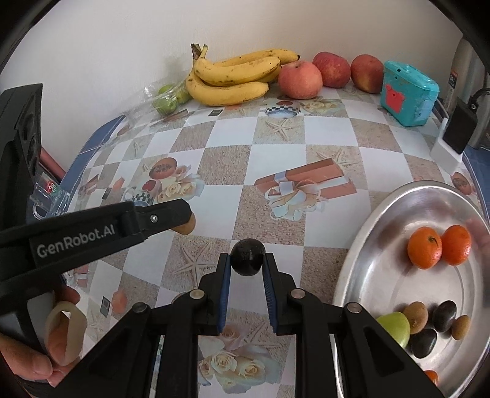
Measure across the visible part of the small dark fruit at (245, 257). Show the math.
True size: about 2.7 cm
Endpoints: (240, 275), (252, 238)
Size in the image = sqrt((252 - 240)^2 + (275 - 238)^2) = 39 px
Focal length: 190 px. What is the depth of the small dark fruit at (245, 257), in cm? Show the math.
Depth = focal length * true size / size in the image = 190 * 2.7 / 39 = 13.2 cm
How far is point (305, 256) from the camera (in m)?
0.152
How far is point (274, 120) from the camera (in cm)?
24.4
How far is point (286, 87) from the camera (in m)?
0.246
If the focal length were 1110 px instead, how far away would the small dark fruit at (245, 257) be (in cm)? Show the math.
Depth = focal length * true size / size in the image = 1110 * 2.7 / 39 = 76.8 cm
